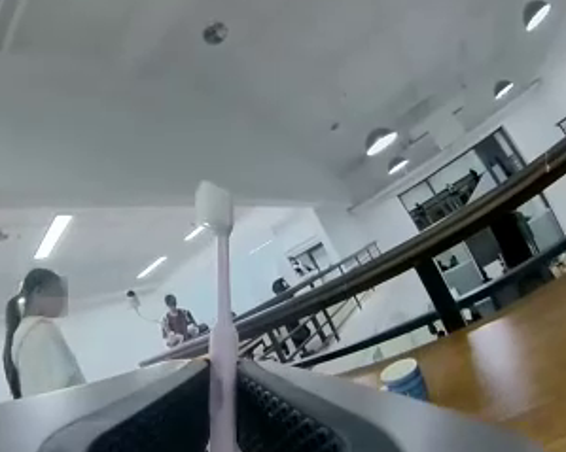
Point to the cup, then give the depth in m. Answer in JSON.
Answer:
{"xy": [404, 377], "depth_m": 0.457}

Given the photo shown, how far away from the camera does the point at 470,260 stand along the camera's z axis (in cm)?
558.1

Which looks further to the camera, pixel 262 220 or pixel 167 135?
pixel 262 220

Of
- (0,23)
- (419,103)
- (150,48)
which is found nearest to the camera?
(0,23)

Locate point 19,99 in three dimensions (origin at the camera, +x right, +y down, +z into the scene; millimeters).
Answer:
(-1700, -844, 1286)

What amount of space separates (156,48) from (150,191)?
4.287 feet

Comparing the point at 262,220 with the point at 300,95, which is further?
the point at 262,220

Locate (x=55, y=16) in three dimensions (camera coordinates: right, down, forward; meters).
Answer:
(-1.551, -1.517, 1.327)

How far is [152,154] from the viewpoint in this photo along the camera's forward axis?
82.90 inches

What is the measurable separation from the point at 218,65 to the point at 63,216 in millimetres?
2308

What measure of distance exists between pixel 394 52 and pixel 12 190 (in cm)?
437.1

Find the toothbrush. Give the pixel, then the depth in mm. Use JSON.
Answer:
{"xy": [218, 388], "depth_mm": 99}

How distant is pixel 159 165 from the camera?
214.1 centimetres

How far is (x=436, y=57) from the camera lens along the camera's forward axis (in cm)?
386.9

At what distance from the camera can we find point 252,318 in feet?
3.47

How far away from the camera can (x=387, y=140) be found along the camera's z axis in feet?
11.91

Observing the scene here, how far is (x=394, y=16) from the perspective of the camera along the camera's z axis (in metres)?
2.90

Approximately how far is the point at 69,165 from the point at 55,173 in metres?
0.11

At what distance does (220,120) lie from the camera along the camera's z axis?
9.845ft
